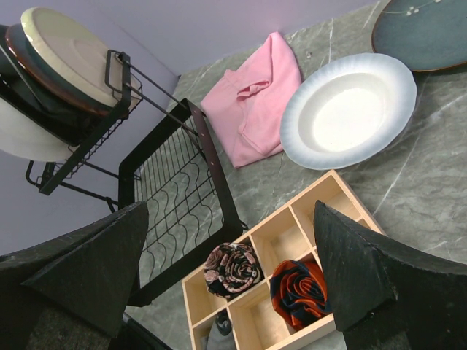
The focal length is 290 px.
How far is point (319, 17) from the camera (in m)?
0.609
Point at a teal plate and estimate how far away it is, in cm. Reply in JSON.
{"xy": [422, 33], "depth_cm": 43.7}
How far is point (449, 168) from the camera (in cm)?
34.6
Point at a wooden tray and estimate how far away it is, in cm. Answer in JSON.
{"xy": [284, 236], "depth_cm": 44.6}
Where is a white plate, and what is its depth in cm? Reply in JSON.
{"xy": [354, 105], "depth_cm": 45.5}
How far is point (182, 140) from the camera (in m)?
0.745
